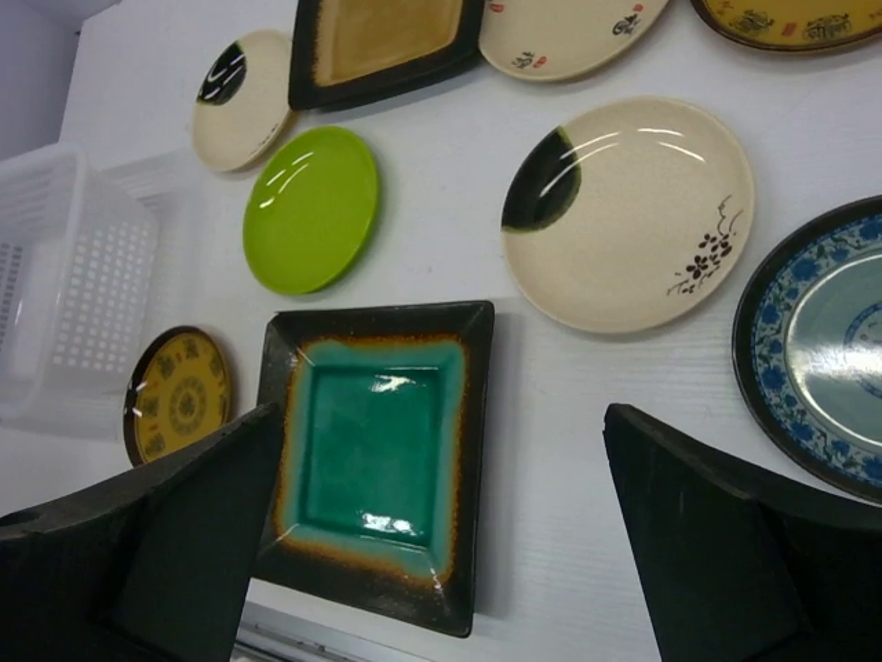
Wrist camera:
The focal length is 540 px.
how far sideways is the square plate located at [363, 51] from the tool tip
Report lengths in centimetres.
7.0 centimetres to the left
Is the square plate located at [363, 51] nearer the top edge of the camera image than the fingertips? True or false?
true
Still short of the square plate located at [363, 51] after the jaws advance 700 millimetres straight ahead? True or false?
false
